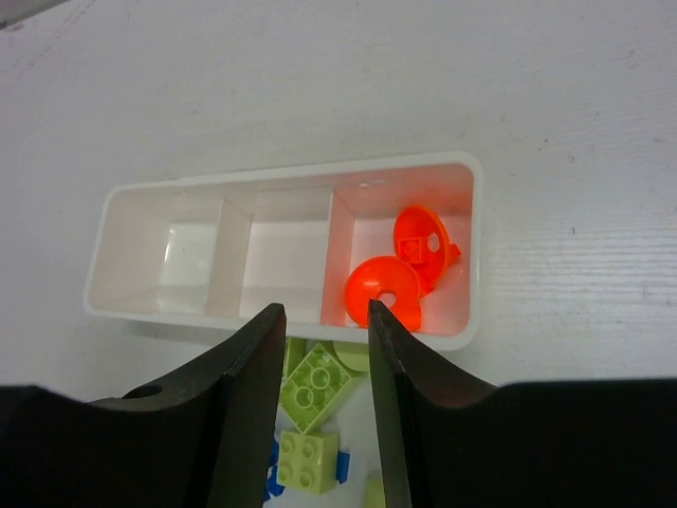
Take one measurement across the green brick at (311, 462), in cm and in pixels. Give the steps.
True size ~ 3.5 cm
Edges: (279, 460), (336, 464)
Size in the image = sqrt((336 - 279)**2 + (464 - 460)**2) = 57 px
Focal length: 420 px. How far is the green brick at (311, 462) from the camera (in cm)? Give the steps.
Distance from the camera = focal length * true size / size in the image = 420 * 3.5 / 57 = 25.8 cm
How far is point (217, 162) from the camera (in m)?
0.364
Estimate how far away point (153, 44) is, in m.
0.443
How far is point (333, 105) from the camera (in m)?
0.327
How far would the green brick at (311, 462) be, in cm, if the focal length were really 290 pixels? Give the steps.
Distance from the camera = focal length * true size / size in the image = 290 * 3.5 / 57 = 17.8 cm
